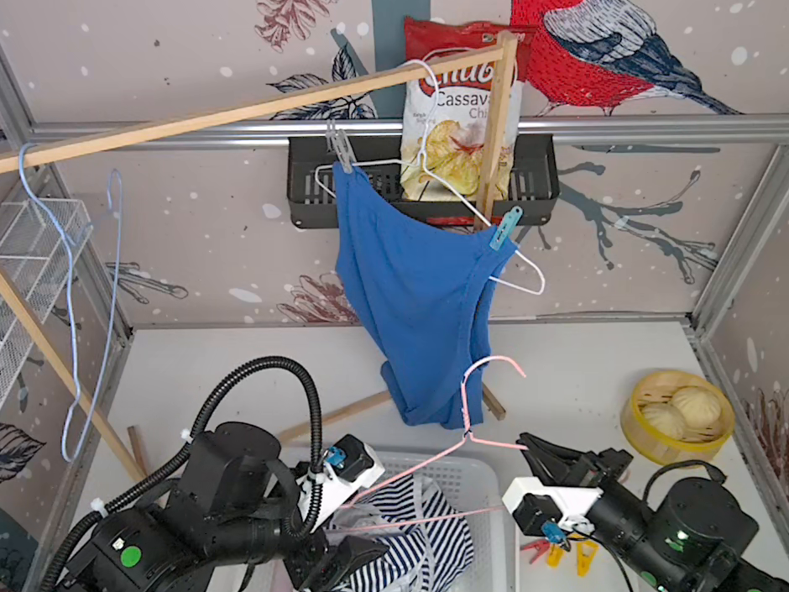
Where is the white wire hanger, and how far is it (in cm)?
(422, 156), 91.5 cm
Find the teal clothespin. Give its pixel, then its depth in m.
(506, 225), 0.708 m
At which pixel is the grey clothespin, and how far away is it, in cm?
(347, 159), 81.7 cm
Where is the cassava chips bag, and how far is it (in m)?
(447, 123), 0.871 m
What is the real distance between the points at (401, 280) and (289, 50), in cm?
37.8
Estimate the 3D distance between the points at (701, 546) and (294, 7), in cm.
83.5
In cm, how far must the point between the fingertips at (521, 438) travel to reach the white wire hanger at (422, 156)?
47.7
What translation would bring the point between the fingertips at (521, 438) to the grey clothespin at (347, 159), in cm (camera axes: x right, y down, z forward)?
-19.8, -35.9, 15.0
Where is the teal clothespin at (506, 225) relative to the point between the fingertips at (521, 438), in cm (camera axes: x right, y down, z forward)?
-0.8, -24.3, 4.1
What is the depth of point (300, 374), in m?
0.516
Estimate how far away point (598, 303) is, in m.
1.279
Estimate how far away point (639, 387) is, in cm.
110.3
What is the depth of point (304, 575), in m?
0.567
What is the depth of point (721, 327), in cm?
125.2
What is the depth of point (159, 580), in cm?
43.9
